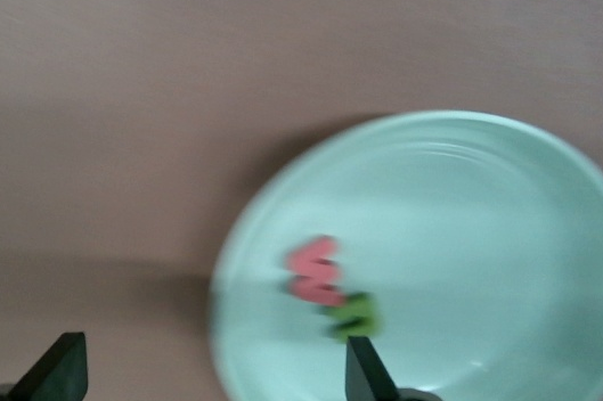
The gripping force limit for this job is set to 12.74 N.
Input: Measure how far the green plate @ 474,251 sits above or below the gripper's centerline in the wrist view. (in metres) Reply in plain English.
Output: Jog 0.019 m up.
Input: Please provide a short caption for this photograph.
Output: Letter-like pieces on a mint-green plate
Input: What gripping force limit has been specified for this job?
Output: The gripping force limit is 12.74 N.
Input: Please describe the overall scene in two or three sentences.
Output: A round mint-green plate rests on a plain brownish surface and extends past the edge of the view. On the plate lie a red zigzag piece and a green piece, both resembling letters. Two dark gripper fingers are visible along the bottom edge, and the image is somewhat blurred.
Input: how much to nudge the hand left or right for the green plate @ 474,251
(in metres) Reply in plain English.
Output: Estimate: 0.125 m to the right.
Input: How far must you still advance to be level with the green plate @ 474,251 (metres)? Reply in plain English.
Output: 0.059 m or so.
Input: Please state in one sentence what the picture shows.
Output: The picture shows a red piece and a green piece, both shaped like letters, on a round mint-green plate, with dark gripper fingers at the bottom of the view.
